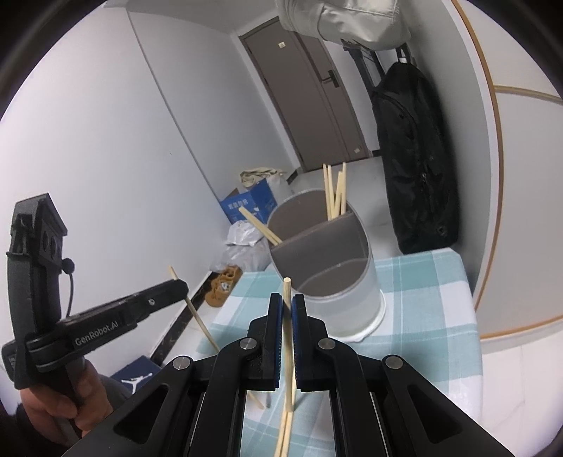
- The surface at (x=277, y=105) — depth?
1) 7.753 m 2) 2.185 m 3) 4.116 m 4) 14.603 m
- 2)
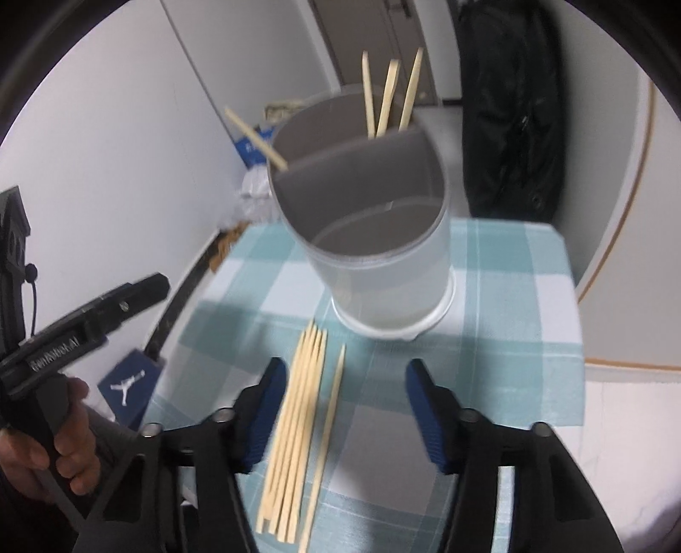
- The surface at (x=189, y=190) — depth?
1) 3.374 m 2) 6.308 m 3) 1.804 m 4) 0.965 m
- 4)
